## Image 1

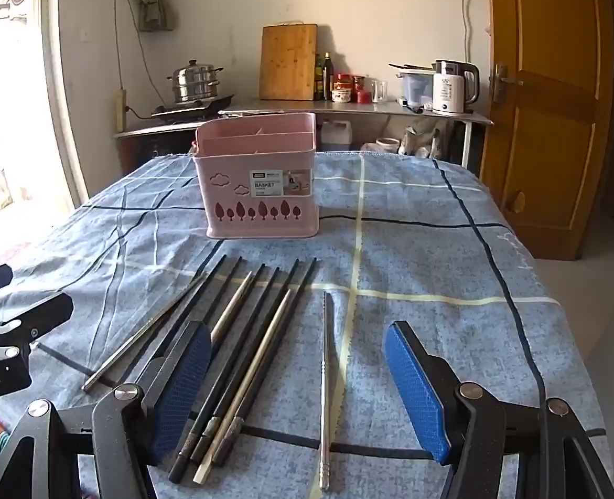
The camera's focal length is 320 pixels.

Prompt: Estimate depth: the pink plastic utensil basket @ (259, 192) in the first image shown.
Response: 15.1 inches

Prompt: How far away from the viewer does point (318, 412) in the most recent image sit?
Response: 8.0 inches

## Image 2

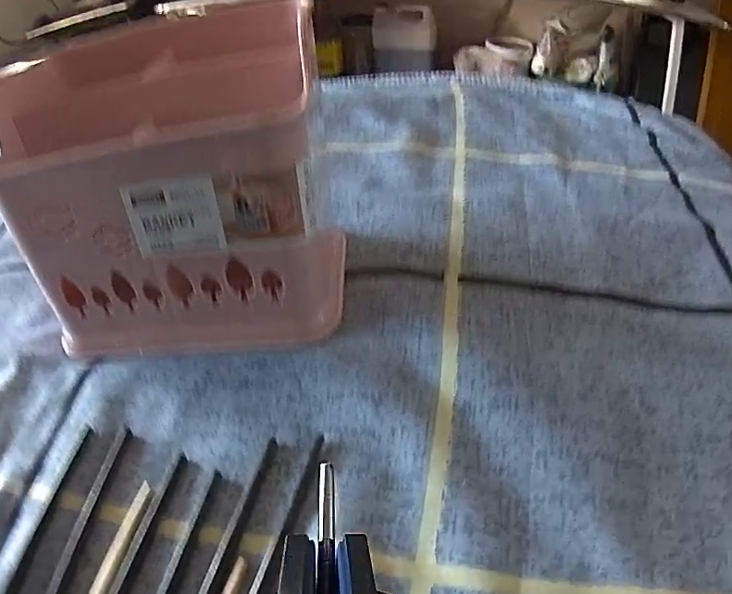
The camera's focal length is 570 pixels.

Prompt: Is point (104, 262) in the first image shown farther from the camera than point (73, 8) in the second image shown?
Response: no

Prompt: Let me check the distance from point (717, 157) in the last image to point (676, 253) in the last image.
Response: 7.7 inches

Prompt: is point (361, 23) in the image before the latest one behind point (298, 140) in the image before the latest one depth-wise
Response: yes

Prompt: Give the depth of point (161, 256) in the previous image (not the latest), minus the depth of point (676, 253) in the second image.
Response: 3.0 inches

